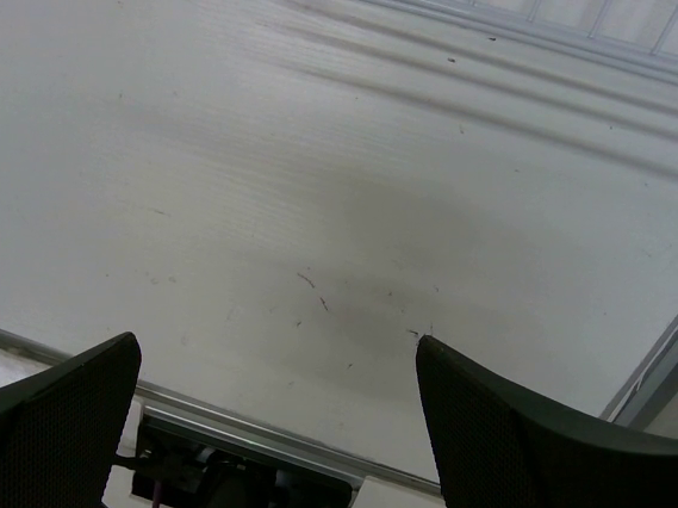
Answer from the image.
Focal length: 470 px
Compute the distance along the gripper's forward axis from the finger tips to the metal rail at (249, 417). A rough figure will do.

That'd be 3 inches.

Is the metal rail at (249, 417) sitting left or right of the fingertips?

Left, judging by the image.

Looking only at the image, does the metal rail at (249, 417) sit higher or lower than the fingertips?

The metal rail at (249, 417) is lower in the image.

